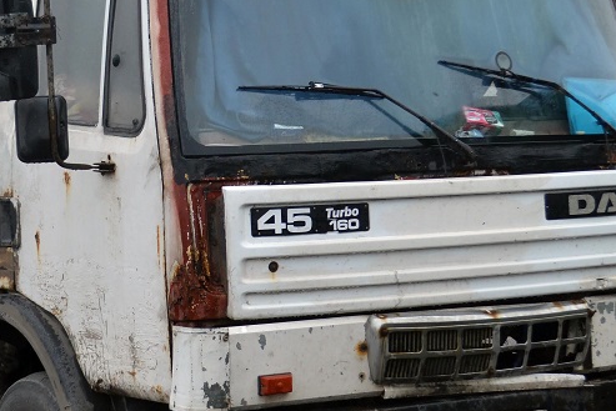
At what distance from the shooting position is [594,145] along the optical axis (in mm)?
5110

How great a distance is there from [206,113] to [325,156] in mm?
396

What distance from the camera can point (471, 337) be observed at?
467 cm

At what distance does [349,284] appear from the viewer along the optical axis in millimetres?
4516

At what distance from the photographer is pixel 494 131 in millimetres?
4900

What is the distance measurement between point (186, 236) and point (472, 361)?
3.39 feet

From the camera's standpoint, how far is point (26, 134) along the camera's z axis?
15.1 ft

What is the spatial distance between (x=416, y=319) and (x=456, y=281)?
0.23 metres

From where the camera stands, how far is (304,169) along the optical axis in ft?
14.8

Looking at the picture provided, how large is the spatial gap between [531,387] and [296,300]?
2.89 feet

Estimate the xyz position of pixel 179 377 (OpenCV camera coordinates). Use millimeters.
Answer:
(-386, 518, 4340)

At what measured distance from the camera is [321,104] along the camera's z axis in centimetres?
462

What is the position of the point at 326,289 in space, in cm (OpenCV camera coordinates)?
(6, 26, 447)

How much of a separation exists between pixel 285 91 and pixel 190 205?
52cm

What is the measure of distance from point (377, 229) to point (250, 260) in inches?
18.0

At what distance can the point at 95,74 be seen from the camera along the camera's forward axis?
4.85 m

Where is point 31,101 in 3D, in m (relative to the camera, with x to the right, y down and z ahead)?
(-0.89, -0.34, 4.63)

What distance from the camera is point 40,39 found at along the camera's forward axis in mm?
4519
